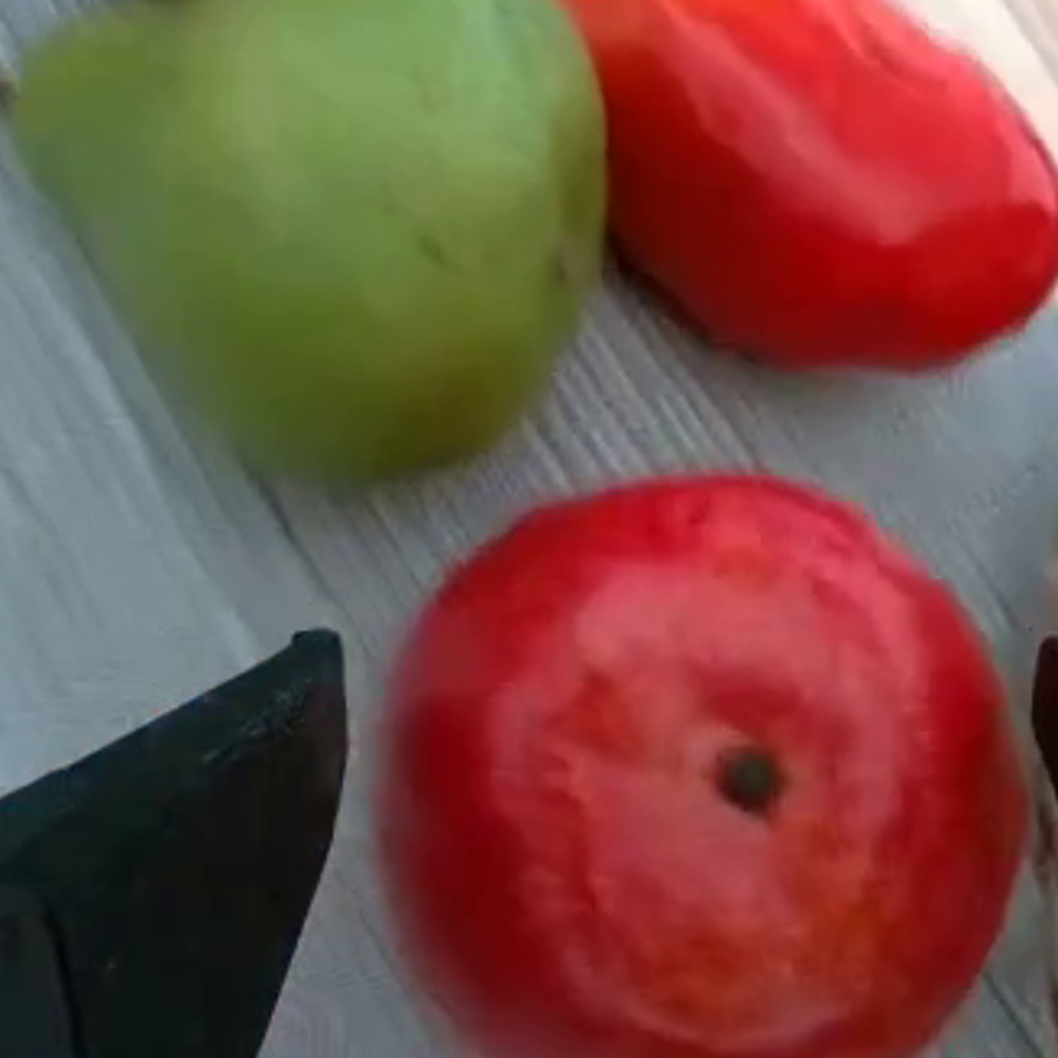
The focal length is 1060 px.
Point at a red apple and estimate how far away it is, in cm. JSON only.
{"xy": [706, 765], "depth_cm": 9.9}
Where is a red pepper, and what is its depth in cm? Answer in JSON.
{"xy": [823, 143], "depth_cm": 16.8}
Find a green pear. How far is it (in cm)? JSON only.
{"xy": [334, 182], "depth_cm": 11.7}
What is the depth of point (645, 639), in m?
0.103
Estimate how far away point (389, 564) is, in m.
0.169
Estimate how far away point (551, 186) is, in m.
0.137
